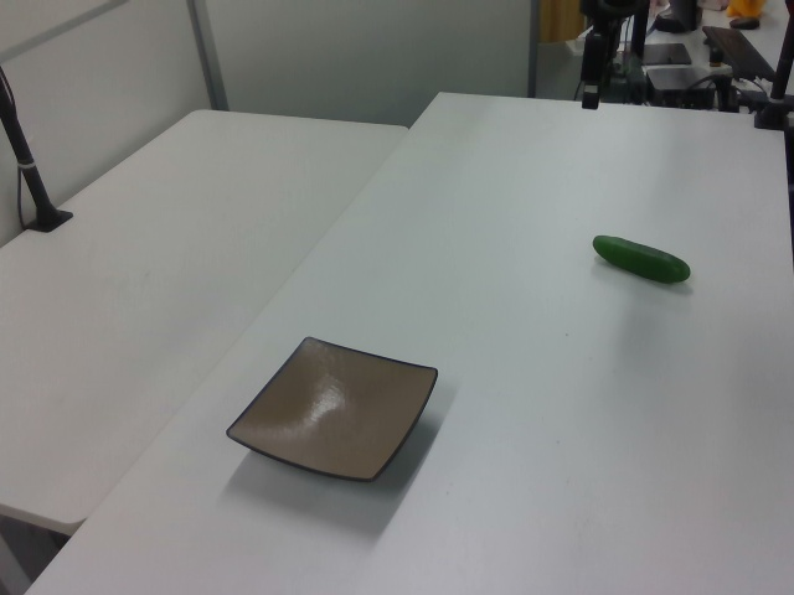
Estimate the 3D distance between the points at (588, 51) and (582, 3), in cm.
6.9
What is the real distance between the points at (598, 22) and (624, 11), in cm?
3.4
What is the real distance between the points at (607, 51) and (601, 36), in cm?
5.2
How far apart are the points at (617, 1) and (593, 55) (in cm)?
7.0
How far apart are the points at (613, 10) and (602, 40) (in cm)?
4.3
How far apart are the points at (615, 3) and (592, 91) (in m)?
0.112
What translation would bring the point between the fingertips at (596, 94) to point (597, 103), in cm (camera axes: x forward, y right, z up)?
-4.4, -1.0, -2.4
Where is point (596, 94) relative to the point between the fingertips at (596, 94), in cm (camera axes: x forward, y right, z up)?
-5.0, -1.3, -1.3
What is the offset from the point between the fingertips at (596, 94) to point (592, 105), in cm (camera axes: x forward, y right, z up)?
-4.4, -1.7, -2.7
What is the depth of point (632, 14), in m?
0.979
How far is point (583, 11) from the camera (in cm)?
98.8
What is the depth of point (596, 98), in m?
1.024
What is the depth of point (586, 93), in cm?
101.8
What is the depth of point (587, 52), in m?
0.973
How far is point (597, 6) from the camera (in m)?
0.969
